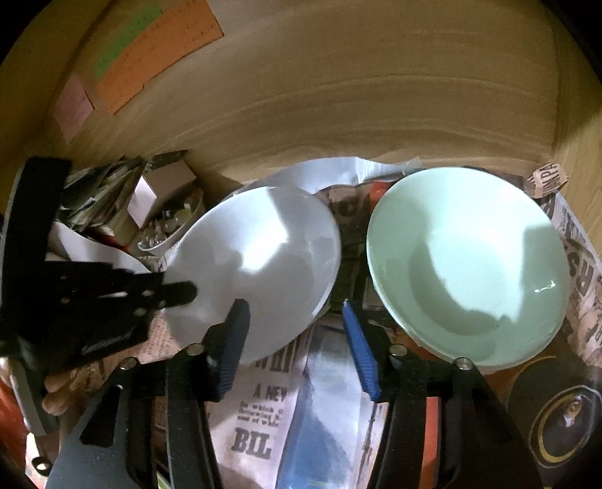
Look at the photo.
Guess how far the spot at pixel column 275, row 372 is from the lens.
It's roughly 5.7 in from the lens.
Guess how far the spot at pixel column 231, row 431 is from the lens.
It's roughly 4.7 in from the lens.
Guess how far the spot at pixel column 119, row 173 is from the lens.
It's roughly 9.2 in from the lens.
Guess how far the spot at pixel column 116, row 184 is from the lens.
It's roughly 8.7 in from the lens.
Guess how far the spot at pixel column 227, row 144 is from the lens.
It's roughly 9.0 in from the lens.
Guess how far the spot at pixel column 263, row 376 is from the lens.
It's roughly 5.7 in from the lens.
